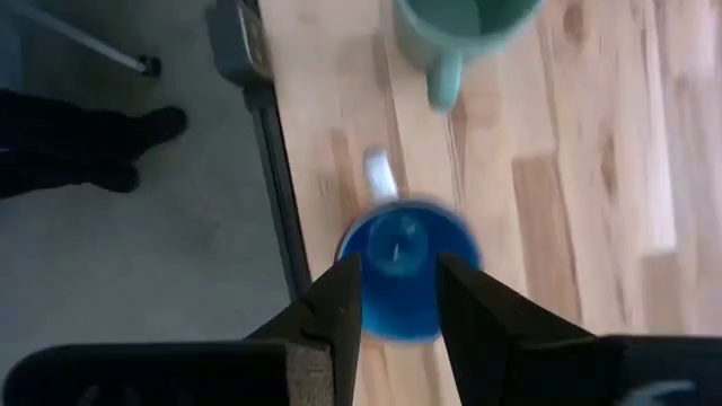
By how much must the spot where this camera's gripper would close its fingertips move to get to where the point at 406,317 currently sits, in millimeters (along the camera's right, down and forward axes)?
(13, 51, 118)

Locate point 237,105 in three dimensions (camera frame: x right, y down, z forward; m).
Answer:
(-0.404, -0.308, 1.133)

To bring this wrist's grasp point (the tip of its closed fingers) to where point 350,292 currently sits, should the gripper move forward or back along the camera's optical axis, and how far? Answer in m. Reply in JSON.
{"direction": "back", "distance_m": 0.030}

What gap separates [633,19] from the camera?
29.6 cm

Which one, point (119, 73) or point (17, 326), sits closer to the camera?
point (119, 73)

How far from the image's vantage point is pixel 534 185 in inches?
12.17

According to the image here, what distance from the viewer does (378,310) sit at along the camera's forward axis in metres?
0.23

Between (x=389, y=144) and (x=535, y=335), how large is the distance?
25.6 cm

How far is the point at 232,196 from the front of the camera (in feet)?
3.80

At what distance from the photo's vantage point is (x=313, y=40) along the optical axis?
0.30 m

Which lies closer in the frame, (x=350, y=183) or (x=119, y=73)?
(x=350, y=183)

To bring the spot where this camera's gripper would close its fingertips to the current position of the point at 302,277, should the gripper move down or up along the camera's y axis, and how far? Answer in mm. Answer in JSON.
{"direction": "down", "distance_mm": 44}

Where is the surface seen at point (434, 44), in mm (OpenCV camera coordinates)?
(38, -92, 209)

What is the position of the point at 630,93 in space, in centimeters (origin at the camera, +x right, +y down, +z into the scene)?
(21.7, -9.3, 30.2)

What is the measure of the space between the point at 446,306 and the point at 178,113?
48.69 inches

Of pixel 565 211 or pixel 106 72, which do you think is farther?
pixel 106 72

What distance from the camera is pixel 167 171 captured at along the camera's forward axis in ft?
3.79

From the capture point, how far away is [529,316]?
6.8 centimetres

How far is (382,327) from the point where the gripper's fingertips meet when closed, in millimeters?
120

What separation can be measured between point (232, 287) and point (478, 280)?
3.997ft

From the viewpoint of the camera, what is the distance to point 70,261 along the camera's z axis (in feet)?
3.89

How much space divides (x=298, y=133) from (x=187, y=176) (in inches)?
38.99

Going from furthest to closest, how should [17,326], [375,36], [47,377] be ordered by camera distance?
[17,326] → [375,36] → [47,377]

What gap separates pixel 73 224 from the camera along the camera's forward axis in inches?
46.17

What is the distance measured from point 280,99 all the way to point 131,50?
112.3cm

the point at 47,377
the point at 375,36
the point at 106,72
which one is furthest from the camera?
the point at 106,72

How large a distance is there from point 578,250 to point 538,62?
6.38 inches
